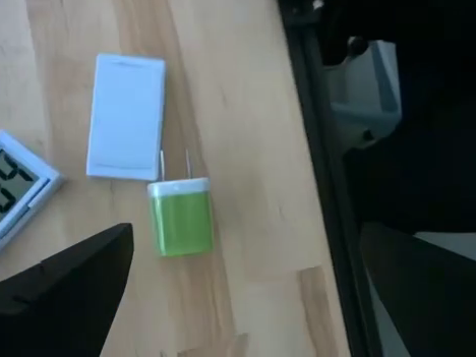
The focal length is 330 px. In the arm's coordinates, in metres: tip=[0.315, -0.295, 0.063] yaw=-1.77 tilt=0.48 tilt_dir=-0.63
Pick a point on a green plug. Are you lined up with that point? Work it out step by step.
Green plug: at (181, 217)
Going straight down, the gripper lands at: (210, 223)
Offset right in the picture ~ -0.019 m
Offset up in the picture ~ 0.004 m
Picture right, in the arm's axes = (cos(yaw), sin(yaw)) = (cos(-1.77), sin(-1.77)) = (-0.198, -0.980)
Picture up, in the arm's axes = (-sin(yaw), cos(yaw)) = (0.980, -0.198)
Move = offset right * picture right + offset up * picture up = -0.019 * (-0.198, -0.980) + 0.004 * (0.980, -0.198) = (0.008, 0.018) m
New position = tip + move = (0.315, -0.295) + (0.008, 0.018) = (0.323, -0.277) m
Length of the move = sqrt(0.008**2 + 0.018**2) = 0.01970 m
Lined up (within 0.02 m)? 0.01970 < 0.02, so yes
